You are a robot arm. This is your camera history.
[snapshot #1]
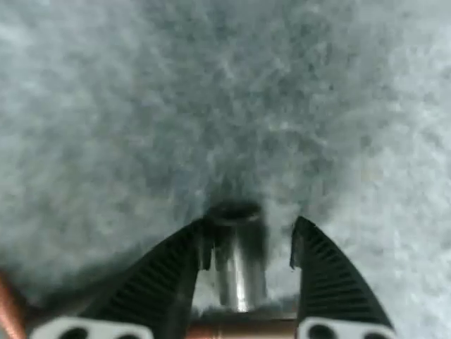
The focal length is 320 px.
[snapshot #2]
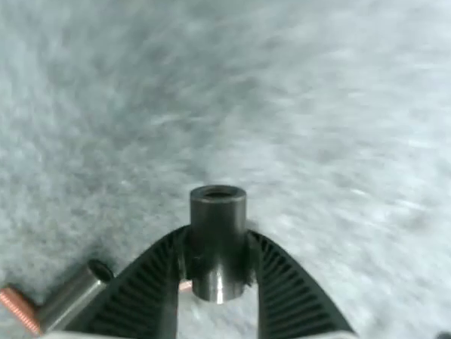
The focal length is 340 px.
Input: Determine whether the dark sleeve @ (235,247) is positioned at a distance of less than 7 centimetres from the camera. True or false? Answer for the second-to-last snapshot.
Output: false
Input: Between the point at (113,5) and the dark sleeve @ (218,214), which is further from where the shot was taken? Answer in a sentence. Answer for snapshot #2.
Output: The point at (113,5) is deeper.
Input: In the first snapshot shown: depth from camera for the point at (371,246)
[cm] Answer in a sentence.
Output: I'd estimate 12.9 centimetres.
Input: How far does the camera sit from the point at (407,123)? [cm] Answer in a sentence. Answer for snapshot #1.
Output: It's 11.9 centimetres away.
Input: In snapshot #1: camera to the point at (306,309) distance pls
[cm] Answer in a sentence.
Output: It's 8.3 centimetres away.
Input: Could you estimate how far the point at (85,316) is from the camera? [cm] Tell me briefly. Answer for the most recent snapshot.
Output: Estimated at 7.9 centimetres.
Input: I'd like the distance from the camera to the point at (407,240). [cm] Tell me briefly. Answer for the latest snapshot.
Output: Somewhere near 19.0 centimetres.
